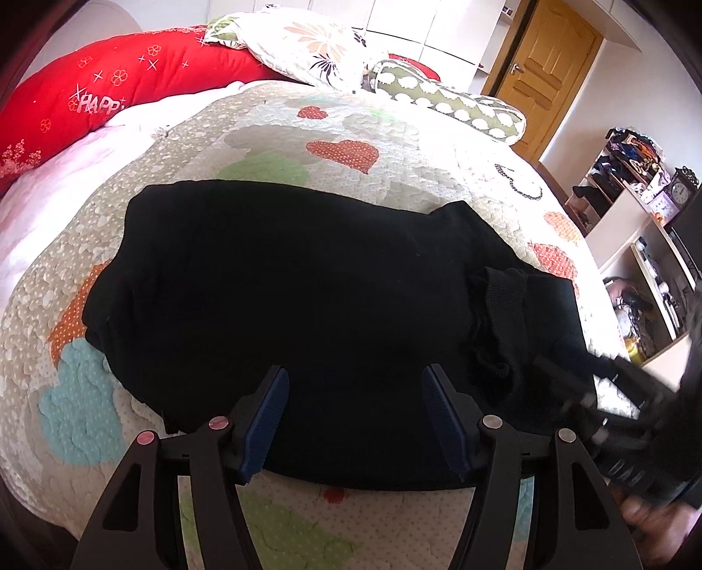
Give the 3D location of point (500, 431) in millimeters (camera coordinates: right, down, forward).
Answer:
(42, 38, 64)

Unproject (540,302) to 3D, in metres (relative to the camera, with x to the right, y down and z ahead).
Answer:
(0.148, 0.002, 0.179)

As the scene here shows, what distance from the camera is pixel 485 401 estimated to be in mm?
137

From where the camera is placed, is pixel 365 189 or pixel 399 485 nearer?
pixel 399 485

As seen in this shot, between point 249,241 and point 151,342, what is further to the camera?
point 249,241

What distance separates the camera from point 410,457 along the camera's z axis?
11.2 cm

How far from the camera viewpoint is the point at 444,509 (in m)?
0.10

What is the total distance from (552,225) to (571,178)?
2677mm

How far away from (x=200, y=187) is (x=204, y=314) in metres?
0.10

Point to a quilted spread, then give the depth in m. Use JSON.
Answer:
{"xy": [395, 131], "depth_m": 0.351}

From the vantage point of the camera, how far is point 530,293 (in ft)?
0.59

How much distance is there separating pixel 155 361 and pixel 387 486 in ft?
0.43

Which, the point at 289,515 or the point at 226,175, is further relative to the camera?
the point at 226,175

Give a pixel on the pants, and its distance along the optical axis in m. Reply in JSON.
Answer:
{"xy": [285, 285], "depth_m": 0.146}

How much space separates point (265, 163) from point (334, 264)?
168 mm

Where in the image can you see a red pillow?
(131, 83)

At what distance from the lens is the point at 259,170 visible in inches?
9.28

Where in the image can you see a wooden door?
(544, 74)

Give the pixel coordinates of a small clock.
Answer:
[681, 193]

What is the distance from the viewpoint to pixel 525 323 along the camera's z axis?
16.6 cm

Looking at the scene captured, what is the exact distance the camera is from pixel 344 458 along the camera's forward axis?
0.11 m

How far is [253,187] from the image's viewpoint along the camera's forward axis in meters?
0.17
